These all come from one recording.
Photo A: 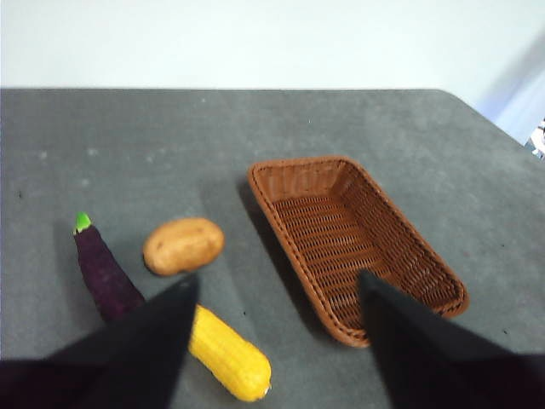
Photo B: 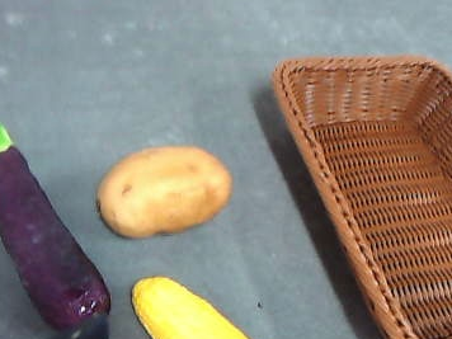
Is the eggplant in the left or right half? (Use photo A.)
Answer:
left
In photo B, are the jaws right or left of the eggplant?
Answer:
right
